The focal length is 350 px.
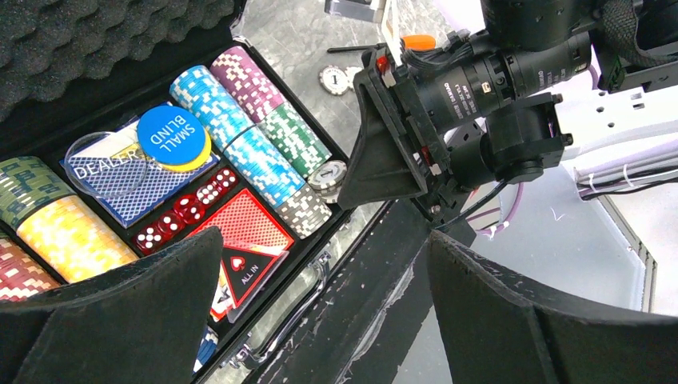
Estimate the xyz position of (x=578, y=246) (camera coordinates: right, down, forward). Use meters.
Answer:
(0.429, 0.092, 0.609)

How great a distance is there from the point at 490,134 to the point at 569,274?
336mm

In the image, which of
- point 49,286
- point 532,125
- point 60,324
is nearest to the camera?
point 60,324

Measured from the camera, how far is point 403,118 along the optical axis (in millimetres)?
239

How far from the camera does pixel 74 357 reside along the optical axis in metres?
0.064

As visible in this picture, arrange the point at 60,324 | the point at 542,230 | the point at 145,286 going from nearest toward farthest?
1. the point at 60,324
2. the point at 145,286
3. the point at 542,230

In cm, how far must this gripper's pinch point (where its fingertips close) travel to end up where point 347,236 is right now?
22.9

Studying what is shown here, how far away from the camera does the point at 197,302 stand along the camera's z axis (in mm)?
122

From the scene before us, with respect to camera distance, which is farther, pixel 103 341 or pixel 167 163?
pixel 167 163

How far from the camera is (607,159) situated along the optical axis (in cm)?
63.3

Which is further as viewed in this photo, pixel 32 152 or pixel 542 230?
pixel 542 230

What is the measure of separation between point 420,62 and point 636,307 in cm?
73.7

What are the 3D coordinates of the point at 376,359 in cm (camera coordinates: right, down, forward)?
(3.9, 16.8, 34.9)

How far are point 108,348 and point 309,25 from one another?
43.4cm

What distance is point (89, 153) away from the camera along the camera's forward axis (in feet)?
0.811

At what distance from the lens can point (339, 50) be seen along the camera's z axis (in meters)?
0.442

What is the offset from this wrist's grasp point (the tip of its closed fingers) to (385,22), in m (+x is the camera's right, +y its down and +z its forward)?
(0.037, -0.129, 0.075)

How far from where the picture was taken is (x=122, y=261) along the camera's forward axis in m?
0.231

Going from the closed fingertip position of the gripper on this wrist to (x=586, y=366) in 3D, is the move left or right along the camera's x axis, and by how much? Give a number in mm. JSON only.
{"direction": "right", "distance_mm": 47}

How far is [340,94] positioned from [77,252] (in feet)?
1.023

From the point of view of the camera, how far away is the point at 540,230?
0.560 meters

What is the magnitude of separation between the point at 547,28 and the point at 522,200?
425mm

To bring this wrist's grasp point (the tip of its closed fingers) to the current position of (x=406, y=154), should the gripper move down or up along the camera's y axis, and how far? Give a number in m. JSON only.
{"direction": "up", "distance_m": 0.045}

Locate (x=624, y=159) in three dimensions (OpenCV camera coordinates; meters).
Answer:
(0.511, -0.062, 0.610)

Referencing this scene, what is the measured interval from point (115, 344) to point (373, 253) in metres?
0.326

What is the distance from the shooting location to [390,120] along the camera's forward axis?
0.234 meters

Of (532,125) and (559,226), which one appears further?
(559,226)
